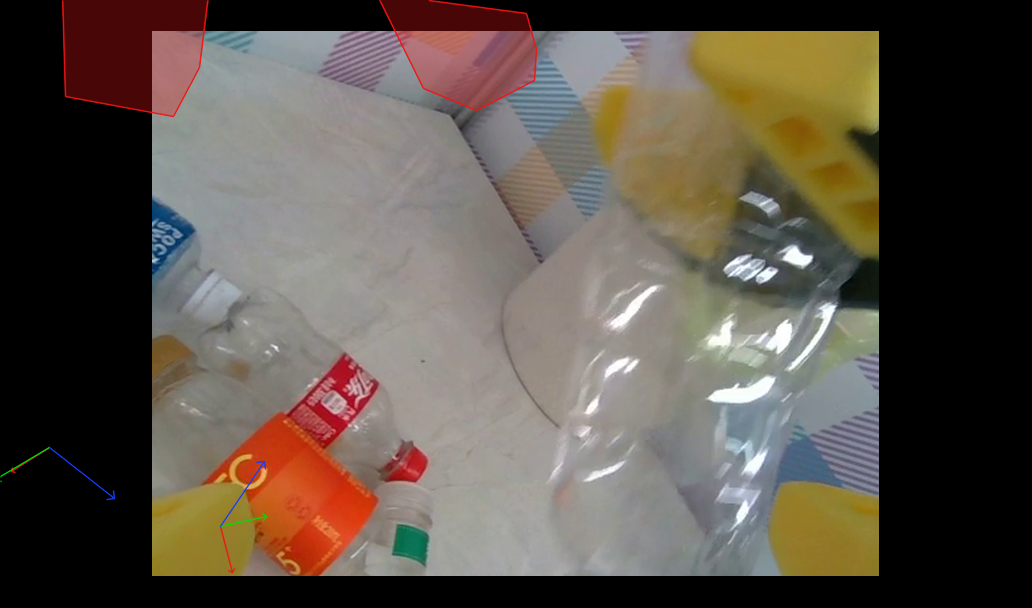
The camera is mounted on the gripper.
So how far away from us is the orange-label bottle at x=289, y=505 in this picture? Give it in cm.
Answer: I'd say 25.3 cm.
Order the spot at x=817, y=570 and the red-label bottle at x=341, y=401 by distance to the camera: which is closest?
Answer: The spot at x=817, y=570, by the look of it.
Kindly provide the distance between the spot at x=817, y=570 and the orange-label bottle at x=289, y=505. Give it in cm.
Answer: My estimate is 24.3 cm.
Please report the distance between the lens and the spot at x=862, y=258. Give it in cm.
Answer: 14.4 cm, roughly.
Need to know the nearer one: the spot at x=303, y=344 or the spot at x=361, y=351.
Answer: The spot at x=303, y=344, it seems.
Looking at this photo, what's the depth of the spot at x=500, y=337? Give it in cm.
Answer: The depth is 56.5 cm.
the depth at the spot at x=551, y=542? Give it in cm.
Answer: 44.6 cm.
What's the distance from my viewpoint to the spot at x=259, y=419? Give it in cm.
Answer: The camera is 28.3 cm from the spot at x=259, y=419.
